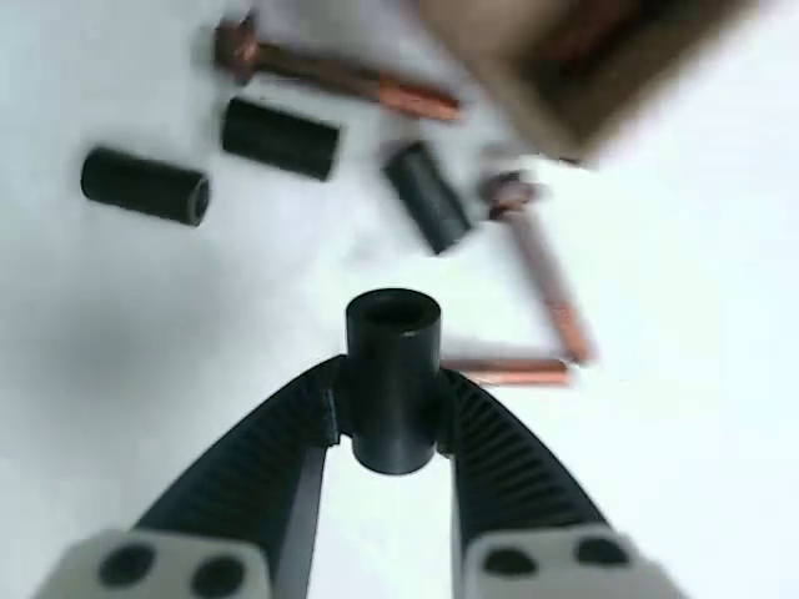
The depth at the black sleeve near [393, 374] is 12cm.
In real life, the black sleeve near [393, 374] is about 4cm long.
